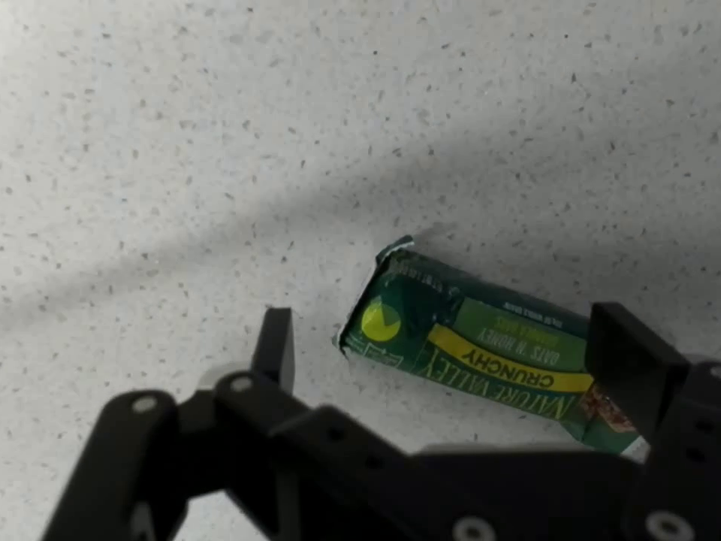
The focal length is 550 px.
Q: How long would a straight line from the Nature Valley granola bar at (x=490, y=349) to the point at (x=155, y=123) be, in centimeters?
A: 14.1
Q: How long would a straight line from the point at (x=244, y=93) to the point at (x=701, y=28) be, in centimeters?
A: 15.6
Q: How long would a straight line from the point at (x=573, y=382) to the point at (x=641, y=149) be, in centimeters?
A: 8.8
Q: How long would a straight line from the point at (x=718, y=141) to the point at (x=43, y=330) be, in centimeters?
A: 26.1
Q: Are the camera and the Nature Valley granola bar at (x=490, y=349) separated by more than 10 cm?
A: yep
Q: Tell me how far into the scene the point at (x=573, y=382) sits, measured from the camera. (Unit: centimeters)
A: 20.6
